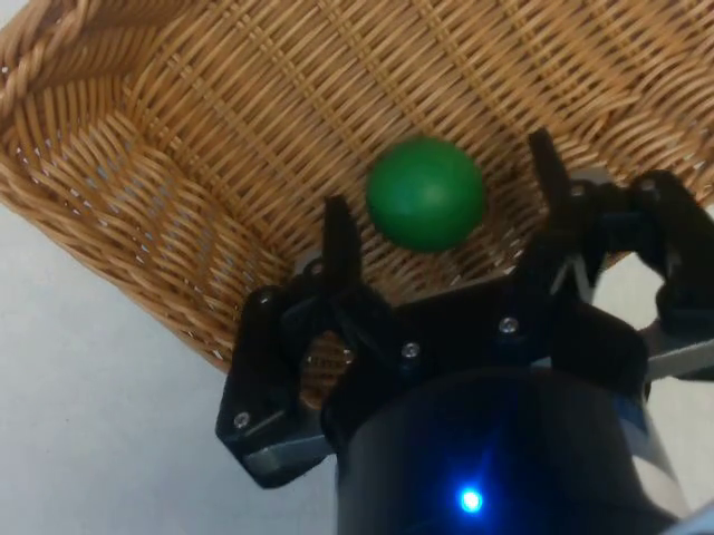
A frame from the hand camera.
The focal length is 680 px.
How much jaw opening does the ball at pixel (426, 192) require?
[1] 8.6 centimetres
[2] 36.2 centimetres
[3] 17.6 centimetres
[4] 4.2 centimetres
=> 4
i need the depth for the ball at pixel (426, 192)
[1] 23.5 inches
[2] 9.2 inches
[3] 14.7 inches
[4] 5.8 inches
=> 2
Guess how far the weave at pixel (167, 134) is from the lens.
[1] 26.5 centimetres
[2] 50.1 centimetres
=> 1
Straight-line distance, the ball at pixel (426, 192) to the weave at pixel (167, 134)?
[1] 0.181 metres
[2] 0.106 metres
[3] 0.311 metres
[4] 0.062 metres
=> 2
